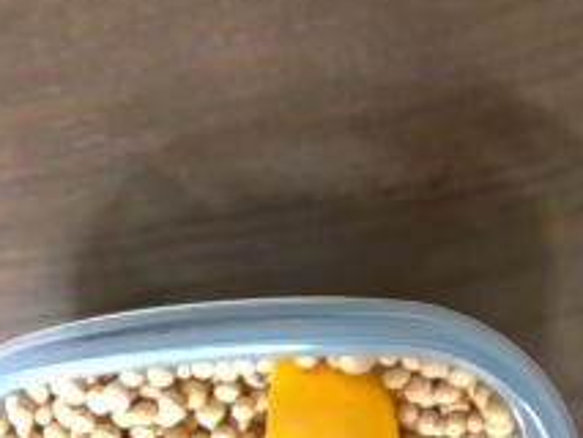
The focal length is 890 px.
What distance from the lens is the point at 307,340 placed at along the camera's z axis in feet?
0.684

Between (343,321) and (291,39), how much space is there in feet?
0.325

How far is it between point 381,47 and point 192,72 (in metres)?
0.058

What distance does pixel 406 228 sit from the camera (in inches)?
10.75

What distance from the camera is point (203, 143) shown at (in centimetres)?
27.5

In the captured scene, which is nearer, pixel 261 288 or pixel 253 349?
pixel 253 349

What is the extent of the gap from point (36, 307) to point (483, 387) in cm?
14.6

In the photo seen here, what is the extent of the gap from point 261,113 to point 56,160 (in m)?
0.067

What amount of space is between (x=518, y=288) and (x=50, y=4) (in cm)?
16.9

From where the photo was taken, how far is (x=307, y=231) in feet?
0.905

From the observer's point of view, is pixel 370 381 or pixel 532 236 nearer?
pixel 370 381

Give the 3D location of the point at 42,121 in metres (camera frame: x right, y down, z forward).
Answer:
(-0.078, -0.031, 0.279)

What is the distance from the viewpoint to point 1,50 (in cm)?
27.7

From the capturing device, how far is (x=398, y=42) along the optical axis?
0.871 feet

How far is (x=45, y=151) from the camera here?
280 mm

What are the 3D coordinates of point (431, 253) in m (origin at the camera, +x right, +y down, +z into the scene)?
(0.043, 0.010, 0.273)

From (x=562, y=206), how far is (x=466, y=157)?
33 mm

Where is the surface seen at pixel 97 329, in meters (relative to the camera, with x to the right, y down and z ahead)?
(-0.046, 0.026, 0.217)

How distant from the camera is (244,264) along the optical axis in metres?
0.279

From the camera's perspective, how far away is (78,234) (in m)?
0.283
